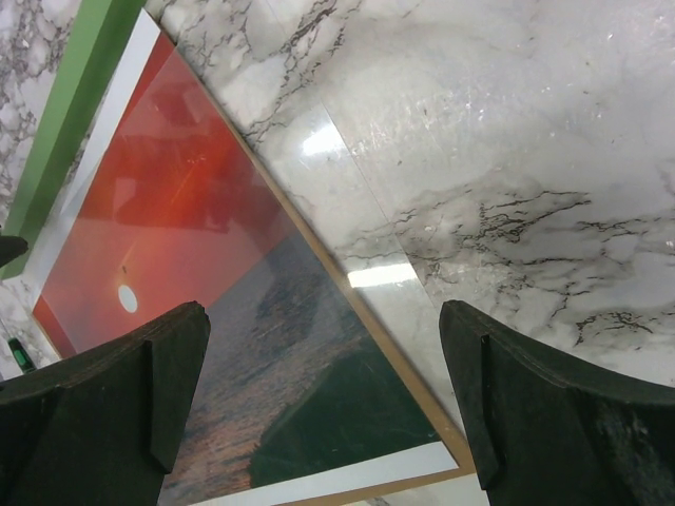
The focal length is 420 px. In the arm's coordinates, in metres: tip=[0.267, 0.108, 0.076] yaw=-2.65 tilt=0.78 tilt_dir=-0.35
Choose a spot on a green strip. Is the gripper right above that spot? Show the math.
Green strip: at (103, 23)
Spot straight below the gripper: (398, 261)
Error right in the image ≈ -0.174 m
Error up in the image ≈ 0.118 m
Image right, in the arm's axes = (cos(yaw), sin(yaw)) = (cos(-2.65), sin(-2.65)) = (-0.882, -0.472)
Image up, in the arm's axes = (-sin(yaw), cos(yaw)) = (0.472, -0.882)
Move = error right × image right + error up × image up = -0.174 × (-0.882, -0.472) + 0.118 × (0.472, -0.882) = (0.209, -0.022) m
New position = tip + move = (0.267, 0.108) + (0.209, -0.022) = (0.476, 0.086) m
Length of the move = √(0.209² + (-0.022)²) = 0.210 m
Lined up (within 0.02 m)? 0.210 ≥ 0.02, so no
